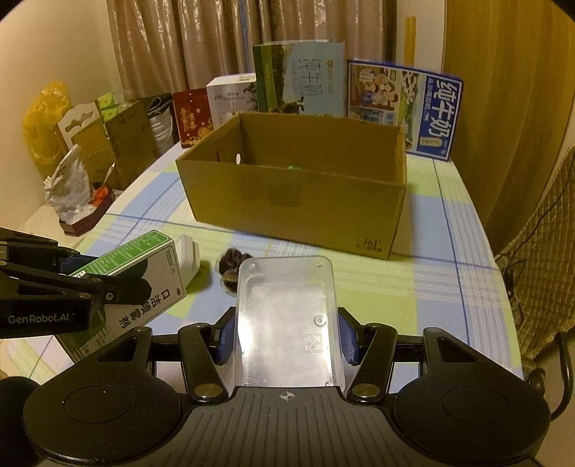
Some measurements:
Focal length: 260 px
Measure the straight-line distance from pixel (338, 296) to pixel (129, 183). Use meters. 1.25 meters
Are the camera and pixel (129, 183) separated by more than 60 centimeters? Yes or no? yes
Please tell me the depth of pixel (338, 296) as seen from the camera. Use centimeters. 34 centimeters
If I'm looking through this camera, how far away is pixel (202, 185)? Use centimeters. 40 centimeters
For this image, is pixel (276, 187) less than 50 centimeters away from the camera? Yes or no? yes
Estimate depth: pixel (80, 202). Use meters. 0.96 meters
